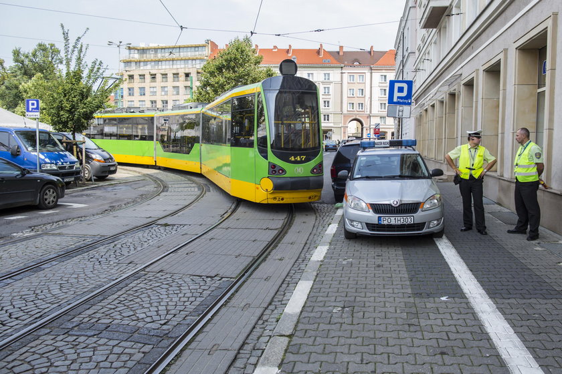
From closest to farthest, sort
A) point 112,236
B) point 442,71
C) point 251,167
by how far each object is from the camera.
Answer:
1. point 112,236
2. point 251,167
3. point 442,71

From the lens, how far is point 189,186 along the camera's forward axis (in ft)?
58.6

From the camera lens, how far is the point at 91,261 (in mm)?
7070

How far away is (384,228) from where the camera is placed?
781cm

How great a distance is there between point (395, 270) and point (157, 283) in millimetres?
2998

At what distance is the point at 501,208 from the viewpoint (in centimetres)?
1179

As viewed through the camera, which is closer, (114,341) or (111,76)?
(114,341)

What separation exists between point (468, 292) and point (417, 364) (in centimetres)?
200

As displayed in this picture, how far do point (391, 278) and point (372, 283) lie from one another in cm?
35

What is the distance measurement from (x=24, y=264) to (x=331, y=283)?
433cm

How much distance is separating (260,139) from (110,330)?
727 centimetres

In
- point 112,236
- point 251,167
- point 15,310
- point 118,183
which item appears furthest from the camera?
point 118,183

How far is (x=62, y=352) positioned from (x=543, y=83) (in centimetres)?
1125

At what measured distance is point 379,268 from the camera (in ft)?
21.4

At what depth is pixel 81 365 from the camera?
12.3 ft

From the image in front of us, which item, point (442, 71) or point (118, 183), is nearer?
point (118, 183)

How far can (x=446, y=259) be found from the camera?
6879 millimetres

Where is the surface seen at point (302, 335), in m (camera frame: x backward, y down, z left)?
(-4.23, 1.28, -0.18)

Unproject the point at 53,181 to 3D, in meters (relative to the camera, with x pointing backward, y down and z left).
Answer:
(-12.78, -0.13, 5.90)

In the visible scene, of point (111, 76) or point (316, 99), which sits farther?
point (111, 76)

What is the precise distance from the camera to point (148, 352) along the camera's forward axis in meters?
4.01

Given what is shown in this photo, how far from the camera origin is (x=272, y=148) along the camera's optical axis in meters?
11.1

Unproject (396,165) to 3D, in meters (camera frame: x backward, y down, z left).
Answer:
(-9.17, -0.41, -2.15)
